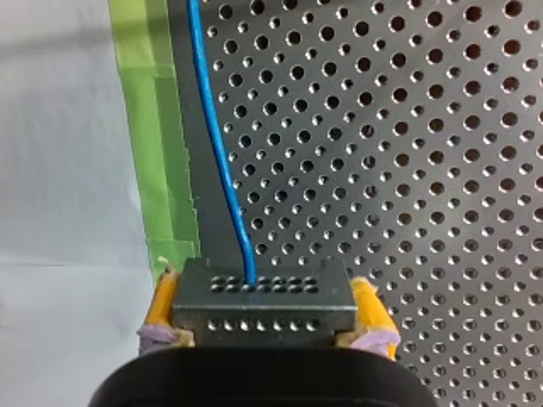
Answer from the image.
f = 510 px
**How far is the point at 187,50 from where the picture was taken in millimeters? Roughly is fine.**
Approximately 329 mm

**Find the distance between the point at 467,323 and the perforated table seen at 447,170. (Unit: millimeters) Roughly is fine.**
Approximately 114 mm

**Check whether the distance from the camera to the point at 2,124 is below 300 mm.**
No

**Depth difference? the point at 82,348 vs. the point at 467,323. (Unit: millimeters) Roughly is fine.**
Approximately 94 mm

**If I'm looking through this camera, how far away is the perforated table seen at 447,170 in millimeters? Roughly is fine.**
Approximately 320 mm

